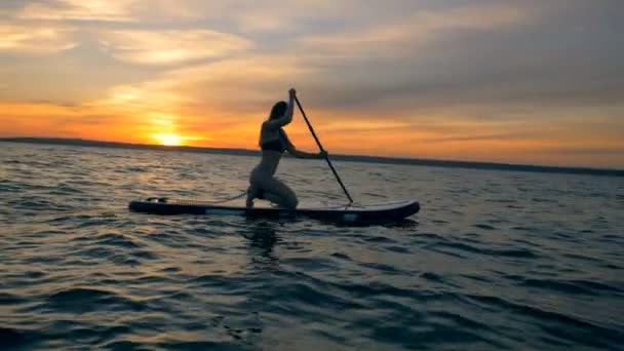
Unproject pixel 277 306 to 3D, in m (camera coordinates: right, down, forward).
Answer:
(-0.39, 1.47, 5.09)

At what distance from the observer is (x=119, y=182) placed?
23.0m

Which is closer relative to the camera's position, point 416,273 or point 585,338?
point 585,338

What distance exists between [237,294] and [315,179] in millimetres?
34847

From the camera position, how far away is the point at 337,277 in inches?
251

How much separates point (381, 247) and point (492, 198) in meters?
19.4

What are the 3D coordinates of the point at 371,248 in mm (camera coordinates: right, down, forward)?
(1119, 1392, 8586)

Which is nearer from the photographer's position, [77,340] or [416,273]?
[77,340]

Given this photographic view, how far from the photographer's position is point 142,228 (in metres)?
9.49

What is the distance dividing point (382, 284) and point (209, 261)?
266cm

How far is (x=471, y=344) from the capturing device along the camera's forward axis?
171 inches

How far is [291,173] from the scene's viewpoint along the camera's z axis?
159 ft

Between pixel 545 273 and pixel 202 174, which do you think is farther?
pixel 202 174

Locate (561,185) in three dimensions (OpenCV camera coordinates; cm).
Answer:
(3416, 133, 6188)

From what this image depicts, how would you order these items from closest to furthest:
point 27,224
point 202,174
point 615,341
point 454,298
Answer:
point 615,341, point 454,298, point 27,224, point 202,174

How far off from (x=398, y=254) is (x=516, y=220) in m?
8.79

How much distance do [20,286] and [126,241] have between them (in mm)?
2733

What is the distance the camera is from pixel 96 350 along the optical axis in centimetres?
378

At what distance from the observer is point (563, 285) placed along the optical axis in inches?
264

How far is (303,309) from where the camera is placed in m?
5.06

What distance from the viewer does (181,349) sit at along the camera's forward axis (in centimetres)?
389

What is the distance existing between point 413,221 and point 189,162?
63.7 meters

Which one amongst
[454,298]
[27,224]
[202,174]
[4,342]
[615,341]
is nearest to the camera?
[4,342]
